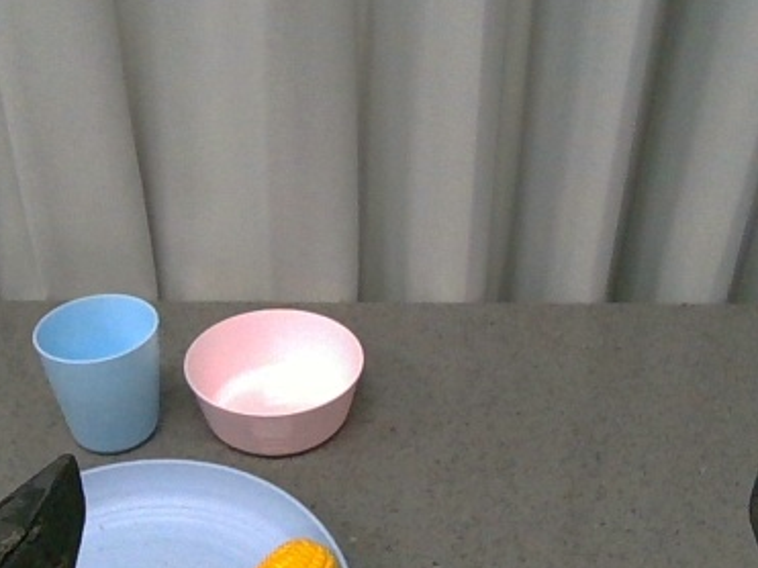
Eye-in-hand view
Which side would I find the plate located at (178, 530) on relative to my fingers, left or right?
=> left
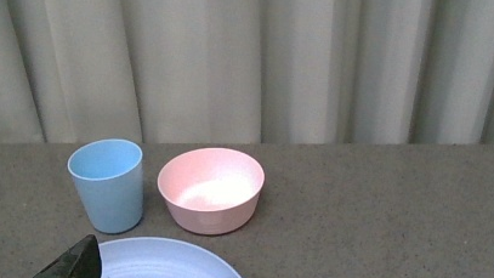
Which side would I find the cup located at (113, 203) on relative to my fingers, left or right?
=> left
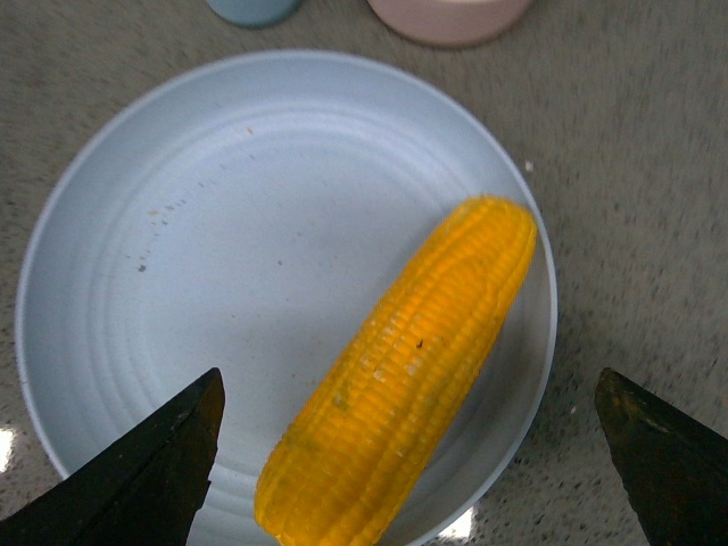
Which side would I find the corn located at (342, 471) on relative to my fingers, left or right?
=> left
